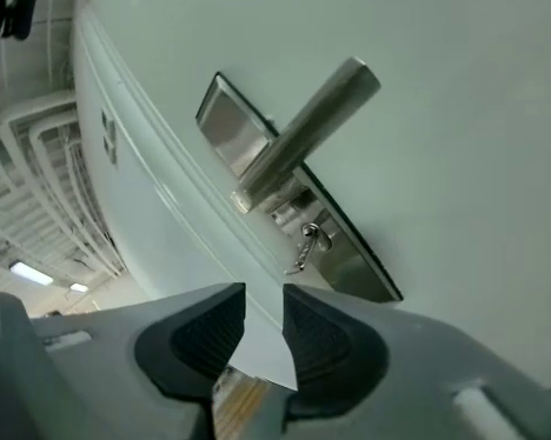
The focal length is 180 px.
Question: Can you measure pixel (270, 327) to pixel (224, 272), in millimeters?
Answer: 202 mm.

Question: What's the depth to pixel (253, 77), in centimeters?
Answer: 12.7 cm.

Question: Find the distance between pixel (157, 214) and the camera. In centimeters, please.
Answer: 40.2 cm.

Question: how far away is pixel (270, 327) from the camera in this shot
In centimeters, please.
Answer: 39.4 cm.

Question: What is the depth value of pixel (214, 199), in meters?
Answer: 0.245 m.

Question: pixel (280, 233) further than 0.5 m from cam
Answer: No.

